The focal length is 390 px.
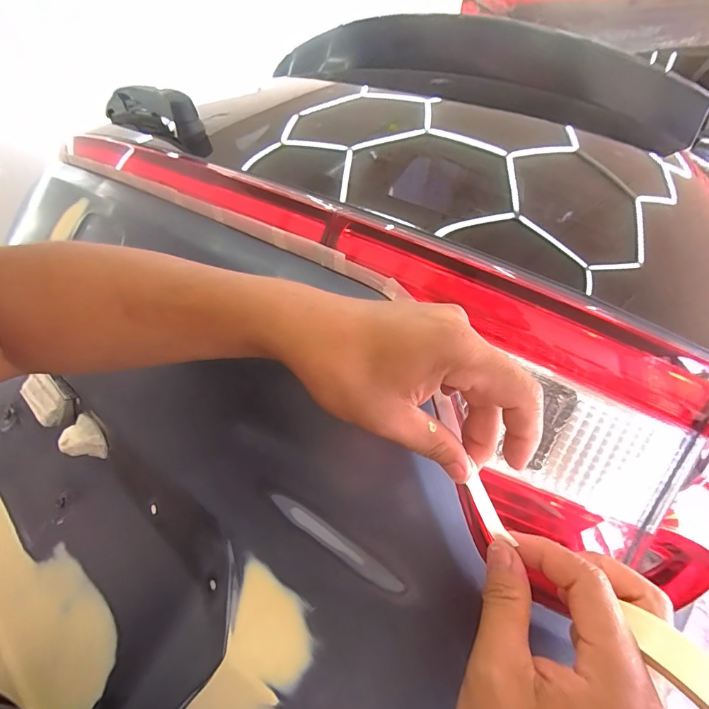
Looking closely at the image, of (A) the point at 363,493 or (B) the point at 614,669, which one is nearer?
(B) the point at 614,669

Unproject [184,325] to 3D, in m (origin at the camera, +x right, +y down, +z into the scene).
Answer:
(-0.103, -0.018, 0.238)

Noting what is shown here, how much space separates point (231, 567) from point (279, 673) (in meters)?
0.08

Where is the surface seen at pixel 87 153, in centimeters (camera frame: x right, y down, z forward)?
(-40.4, -30.4, 59.7)

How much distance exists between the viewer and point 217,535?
32.3 centimetres

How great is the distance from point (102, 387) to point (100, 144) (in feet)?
1.24

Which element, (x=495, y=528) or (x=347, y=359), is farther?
(x=495, y=528)

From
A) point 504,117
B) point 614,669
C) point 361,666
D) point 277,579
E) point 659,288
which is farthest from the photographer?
point 504,117

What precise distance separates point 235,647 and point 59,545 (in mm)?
289

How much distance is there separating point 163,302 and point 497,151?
0.71 metres

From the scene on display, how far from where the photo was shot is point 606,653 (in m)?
0.17

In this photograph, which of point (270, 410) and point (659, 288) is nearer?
point (270, 410)

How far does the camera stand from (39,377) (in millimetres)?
513

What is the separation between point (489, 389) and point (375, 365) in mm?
57

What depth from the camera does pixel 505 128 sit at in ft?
2.43

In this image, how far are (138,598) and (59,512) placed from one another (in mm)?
156

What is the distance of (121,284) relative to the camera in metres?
0.24

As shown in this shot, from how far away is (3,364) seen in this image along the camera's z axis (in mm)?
276

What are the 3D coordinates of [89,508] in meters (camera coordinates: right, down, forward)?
(-0.304, 0.177, 0.452)

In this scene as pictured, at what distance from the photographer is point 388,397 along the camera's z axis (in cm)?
20.3

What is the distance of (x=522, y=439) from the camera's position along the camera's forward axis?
0.646ft

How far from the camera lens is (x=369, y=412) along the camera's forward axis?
0.21 meters

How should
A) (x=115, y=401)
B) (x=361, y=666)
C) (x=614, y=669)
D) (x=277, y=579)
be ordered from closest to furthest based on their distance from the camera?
1. (x=614, y=669)
2. (x=361, y=666)
3. (x=277, y=579)
4. (x=115, y=401)
